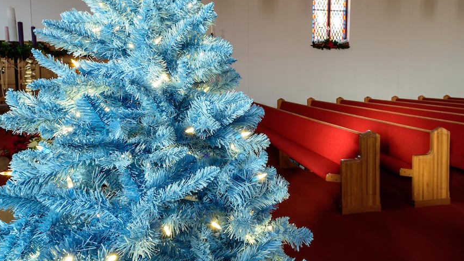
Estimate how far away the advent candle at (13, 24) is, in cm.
324.8
